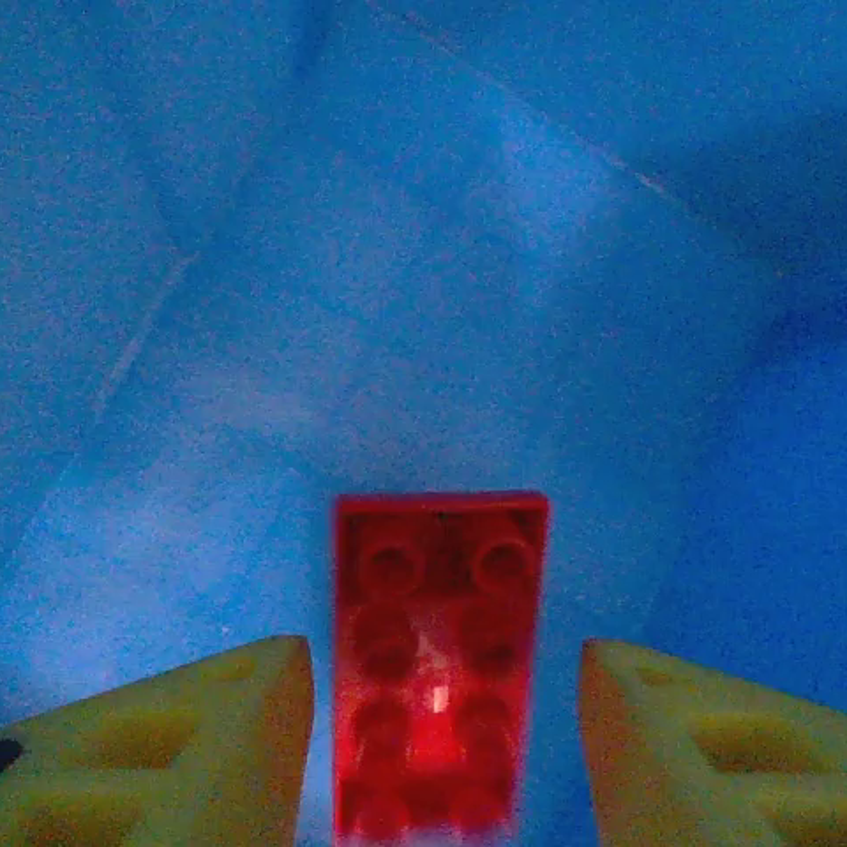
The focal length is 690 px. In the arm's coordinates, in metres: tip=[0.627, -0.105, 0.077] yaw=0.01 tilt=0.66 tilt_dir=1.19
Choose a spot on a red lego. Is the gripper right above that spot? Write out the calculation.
Red lego: pixel (436, 569)
Spot straight below the gripper: (416, 652)
Error right in the image ≈ 0.003 m
Error up in the image ≈ 0.013 m
Image right, in the arm's axes = (cos(yaw), sin(yaw)) = (cos(0.01), sin(0.01)) = (1.000, 0.010)
Image up, in the arm's axes = (-sin(yaw), cos(yaw)) = (-0.010, 1.000)
Move = error right × image right + error up × image up = 0.003 × (1.000, 0.010) + 0.013 × (-0.010, 1.000) = (0.003, 0.013) m
New position = tip + move = (0.627, -0.105) + (0.003, 0.013) = (0.630, -0.092) m
Length of the move = √(0.003² + 0.013²) = 0.013 m
Lined up (within 0.02 m)? 0.013 < 0.02, so yes
